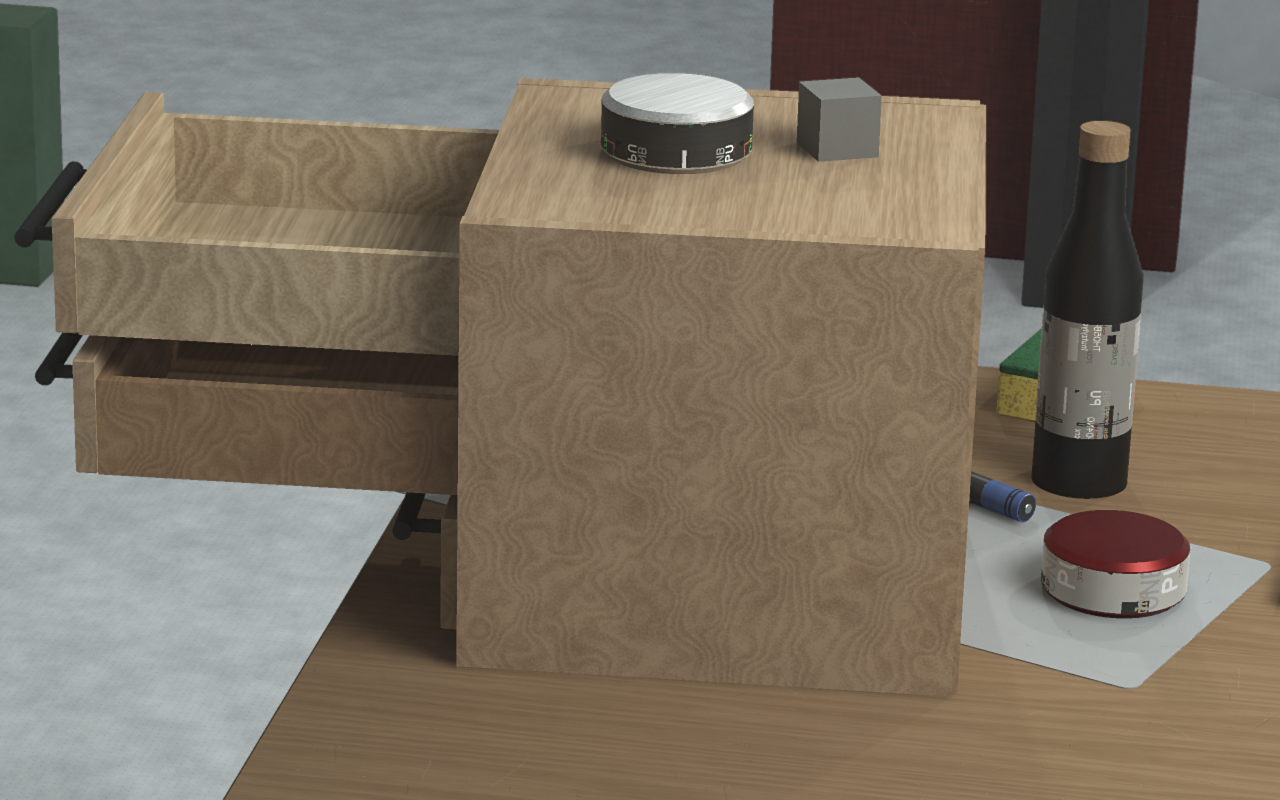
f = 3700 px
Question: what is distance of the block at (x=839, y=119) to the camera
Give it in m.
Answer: 2.07 m or so.

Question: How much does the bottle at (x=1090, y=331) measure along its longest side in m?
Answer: Around 0.24 m, longest side.

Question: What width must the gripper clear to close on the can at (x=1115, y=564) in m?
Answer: My estimate is 0.08 m.

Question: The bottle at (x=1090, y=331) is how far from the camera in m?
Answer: Maybe 2.26 m.

